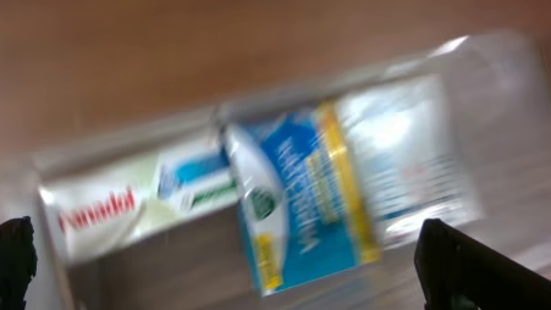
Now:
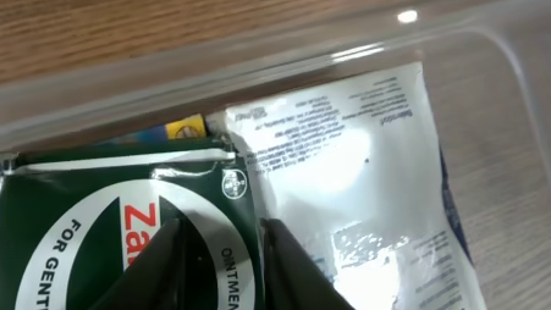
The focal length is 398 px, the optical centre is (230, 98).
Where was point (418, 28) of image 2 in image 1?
[433, 64]
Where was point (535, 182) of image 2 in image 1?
[518, 152]
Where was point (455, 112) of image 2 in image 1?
[460, 110]
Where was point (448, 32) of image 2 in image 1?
[453, 65]
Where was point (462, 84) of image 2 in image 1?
[463, 94]
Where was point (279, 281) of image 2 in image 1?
on the gripper
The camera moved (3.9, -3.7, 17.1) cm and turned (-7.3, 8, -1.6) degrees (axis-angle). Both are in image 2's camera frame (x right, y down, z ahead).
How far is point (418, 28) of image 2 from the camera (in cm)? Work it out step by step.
In image 1: (433, 64)
Lens distortion: small
Corrected for the turn = (433, 64) rotated by (7.3, -8, 1.6) degrees = (372, 20)
Parallax in x = 372 - 418 = -46 px
Pixels from centre = 372 - 230 = 142 px
Depth = (focal length · move right - pixels from centre · move ahead) / parallax = (398 · 3.9 - 142 · 17.1) / (-46) = (1552.2 - 2428.2) / (-46) = -876 / (-46) = 19.0 cm
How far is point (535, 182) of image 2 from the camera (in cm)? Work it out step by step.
In image 1: (518, 152)
Lens distortion: small
Corrected for the turn = (518, 152) rotated by (7.3, -8, 1.6) degrees = (438, 105)
Parallax in x = 438 - 535 = -97 px
Pixels from centre = 438 - 230 = 208 px
Depth = (focal length · move right - pixels from centre · move ahead) / parallax = (398 · 3.9 - 208 · 17.1) / (-97) = (1552.2 - 3556.8) / (-97) = -2004.6 / (-97) = 20.7 cm
